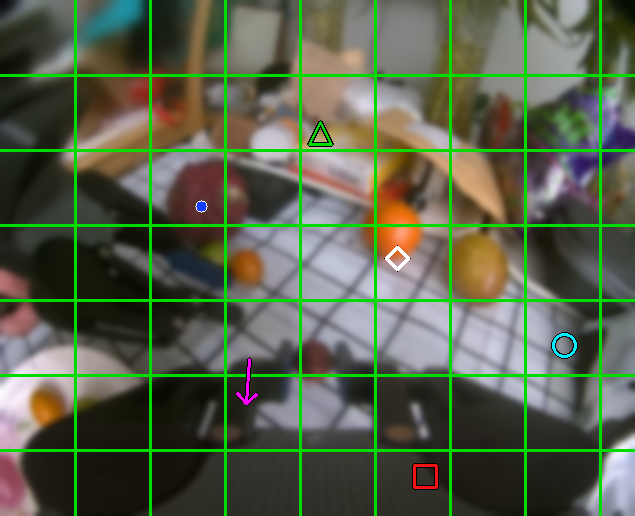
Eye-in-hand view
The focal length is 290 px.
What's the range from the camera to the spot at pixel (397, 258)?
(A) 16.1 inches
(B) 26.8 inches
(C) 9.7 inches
C

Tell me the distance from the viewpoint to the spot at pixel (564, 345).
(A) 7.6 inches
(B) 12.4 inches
A

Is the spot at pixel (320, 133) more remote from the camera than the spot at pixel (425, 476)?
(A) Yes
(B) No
A

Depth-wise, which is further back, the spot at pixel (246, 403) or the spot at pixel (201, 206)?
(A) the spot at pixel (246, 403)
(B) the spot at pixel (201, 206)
B

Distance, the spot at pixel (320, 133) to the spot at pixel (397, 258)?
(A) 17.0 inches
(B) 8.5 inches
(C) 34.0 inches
B

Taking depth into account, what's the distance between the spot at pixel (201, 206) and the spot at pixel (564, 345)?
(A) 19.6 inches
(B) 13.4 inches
B

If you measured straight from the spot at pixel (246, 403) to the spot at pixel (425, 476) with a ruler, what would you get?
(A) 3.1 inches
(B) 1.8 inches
B

